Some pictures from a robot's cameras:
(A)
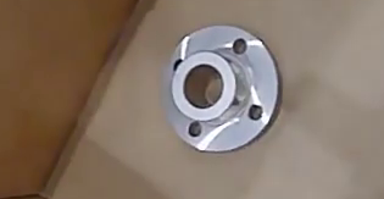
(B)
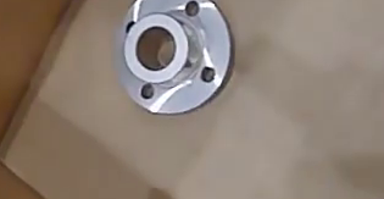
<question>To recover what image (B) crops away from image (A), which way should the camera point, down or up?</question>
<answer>Up</answer>
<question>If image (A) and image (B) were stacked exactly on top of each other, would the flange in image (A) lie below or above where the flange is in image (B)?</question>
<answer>Below</answer>
